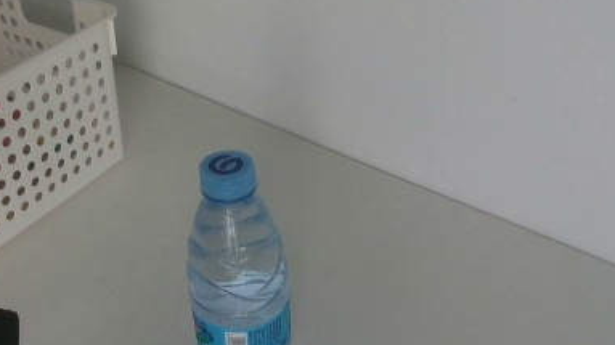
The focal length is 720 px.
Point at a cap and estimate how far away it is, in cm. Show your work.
Pixel: (225, 167)
Opposite edges: (201, 176), (254, 176)
Span in pixels = 254 − 201 = 53 px
Actual span ≈ 3.0 cm
Distance = focal length × actual span / span in pixels = 720 × 3.0 / 53 = 40.8 cm
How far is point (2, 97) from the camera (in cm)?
54.1
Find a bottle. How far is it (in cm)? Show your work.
Pixel: (236, 268)
Opposite edges: (187, 272), (284, 262)
Span in pixels = √((284 − 187)² + (272 − 262)²) = 98 px
Actual span ≈ 6.0 cm
Distance = focal length × actual span / span in pixels = 720 × 6.0 / 98 = 44.1 cm
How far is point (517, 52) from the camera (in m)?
0.508
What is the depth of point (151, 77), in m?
0.840
